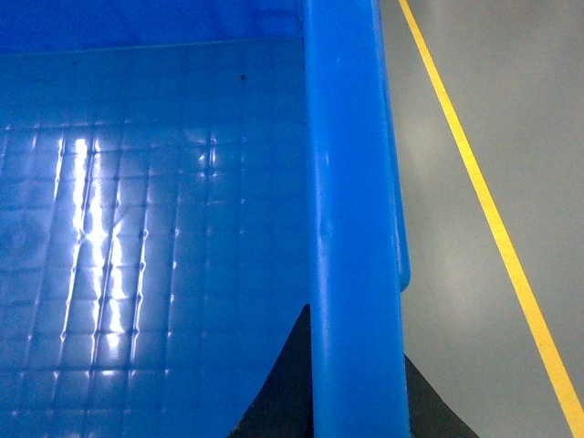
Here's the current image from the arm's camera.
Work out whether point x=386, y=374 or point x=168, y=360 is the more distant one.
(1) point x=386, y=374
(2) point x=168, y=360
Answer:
2
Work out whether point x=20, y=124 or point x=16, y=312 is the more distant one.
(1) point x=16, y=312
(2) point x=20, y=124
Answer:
2
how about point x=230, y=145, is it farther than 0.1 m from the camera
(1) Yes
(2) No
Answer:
1
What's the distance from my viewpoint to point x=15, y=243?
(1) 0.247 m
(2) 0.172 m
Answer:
1
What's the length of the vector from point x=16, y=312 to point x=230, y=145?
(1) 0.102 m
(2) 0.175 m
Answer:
2
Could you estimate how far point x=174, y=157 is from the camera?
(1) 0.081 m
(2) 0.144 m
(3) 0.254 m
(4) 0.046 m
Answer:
3
